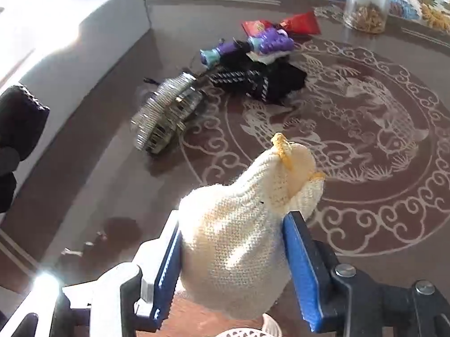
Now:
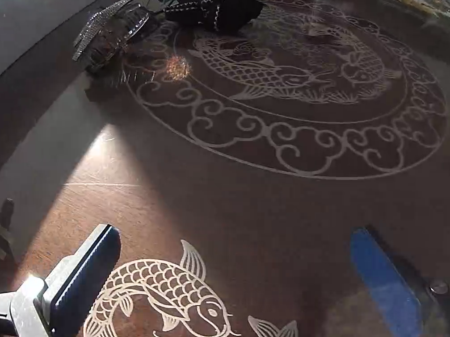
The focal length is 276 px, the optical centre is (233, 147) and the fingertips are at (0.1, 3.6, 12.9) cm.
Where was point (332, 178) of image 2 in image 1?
[369, 255]
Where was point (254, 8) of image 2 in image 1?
[299, 78]
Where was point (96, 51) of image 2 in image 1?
[154, 135]
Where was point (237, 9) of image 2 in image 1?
[283, 80]
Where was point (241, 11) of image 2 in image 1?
[287, 82]
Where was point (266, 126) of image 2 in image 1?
[318, 212]
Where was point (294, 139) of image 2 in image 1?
[341, 223]
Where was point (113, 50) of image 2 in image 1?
[170, 130]
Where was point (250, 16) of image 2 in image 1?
[295, 87]
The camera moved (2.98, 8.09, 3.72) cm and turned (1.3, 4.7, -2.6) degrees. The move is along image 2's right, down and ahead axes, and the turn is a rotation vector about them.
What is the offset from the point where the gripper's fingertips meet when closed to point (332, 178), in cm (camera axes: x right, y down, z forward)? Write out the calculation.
Same point in image 1: (369, 255)
Lens distortion: too large to triangulate
Depth by eye ~ 17.2 cm
Right of the camera ~ 6.5 cm
Down from the camera ~ 2.1 cm
Offset = (right, down, depth) - fingertips = (6.5, 2.1, 17.2) - (0.1, 3.6, 12.9) = (6.4, -1.5, 4.3) cm
Between the fingers? no
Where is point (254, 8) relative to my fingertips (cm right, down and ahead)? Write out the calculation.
Same point in image 1: (299, 78)
Lens distortion: too large to triangulate
Depth by eye ~ 25.9 cm
Right of the camera ~ 2.2 cm
Down from the camera ~ -14.4 cm
Offset = (right, down, depth) - fingertips = (2.2, -14.4, 25.9) - (0.1, 3.6, 12.9) = (2.1, -18.0, 13.0) cm
Between the fingers? no
